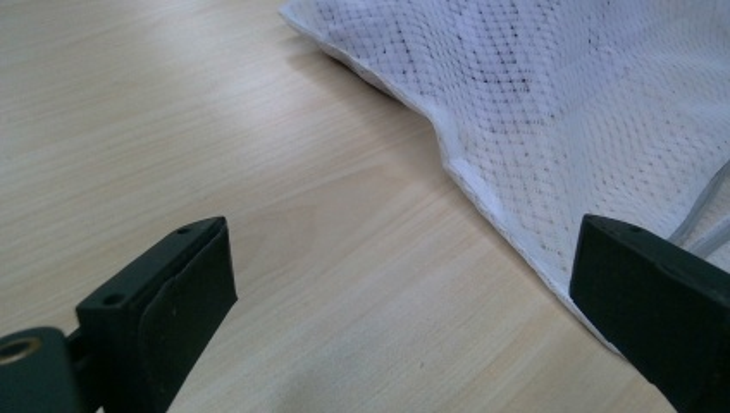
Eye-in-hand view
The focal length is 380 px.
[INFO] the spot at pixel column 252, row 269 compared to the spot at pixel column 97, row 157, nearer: The spot at pixel column 252, row 269.
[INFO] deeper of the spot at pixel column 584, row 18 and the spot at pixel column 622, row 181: The spot at pixel column 584, row 18.
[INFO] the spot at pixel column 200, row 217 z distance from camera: 19.1 cm.
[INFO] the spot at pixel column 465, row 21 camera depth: 24.1 cm.
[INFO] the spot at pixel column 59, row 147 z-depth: 21.6 cm.
